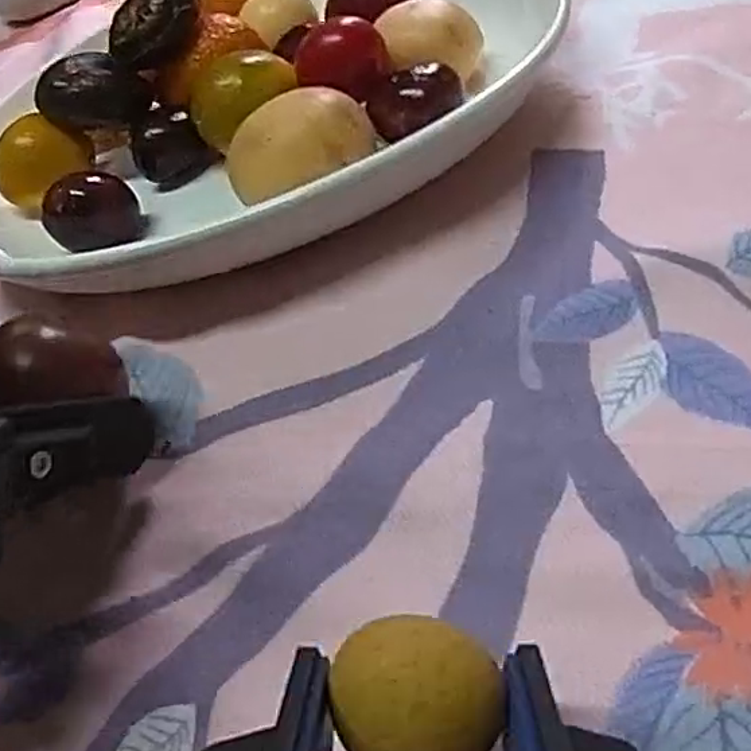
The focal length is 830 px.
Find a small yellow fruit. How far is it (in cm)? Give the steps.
Pixel: (413, 692)
Edges: (330, 701), (504, 701)
Size in pixels = 504 - 330 = 174 px
True size ≈ 2.4 cm
Depth = focal length * true size / size in pixels = 830 * 2.4 / 174 = 11.4 cm
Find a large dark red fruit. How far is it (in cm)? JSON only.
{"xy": [338, 54], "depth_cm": 24.2}
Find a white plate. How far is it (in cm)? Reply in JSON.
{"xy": [203, 230], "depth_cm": 20.2}
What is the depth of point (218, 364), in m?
0.22
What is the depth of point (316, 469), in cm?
18.8
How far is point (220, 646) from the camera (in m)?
0.16
